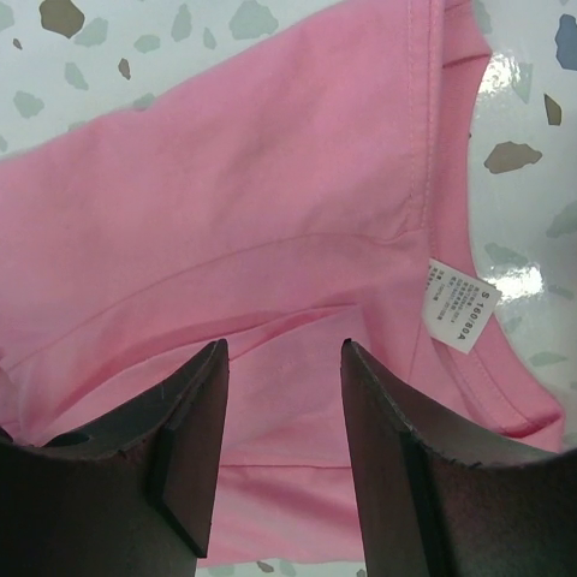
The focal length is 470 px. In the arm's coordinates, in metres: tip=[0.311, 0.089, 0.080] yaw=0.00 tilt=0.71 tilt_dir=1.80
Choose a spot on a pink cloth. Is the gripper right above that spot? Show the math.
Pink cloth: at (268, 210)
Spot straight below the gripper: (311, 310)
Error right in the image ≈ -0.019 m
Error up in the image ≈ 0.043 m
Image right, in the arm's axes = (cos(yaw), sin(yaw)) = (cos(0.00), sin(0.00)) = (1.000, 0.000)
Image up, in the arm's axes = (-sin(yaw), cos(yaw)) = (0.000, 1.000)
Move = error right · image right + error up · image up = -0.019 · (1.000, 0.000) + 0.043 · (0.000, 1.000) = (-0.019, 0.043) m
New position = tip + move = (0.311, 0.089) + (-0.019, 0.043) = (0.292, 0.132) m
Length of the move = √((-0.019)² + 0.043²) = 0.047 m
Lined up (within 0.02 m)? 0.047 ≥ 0.02, so no
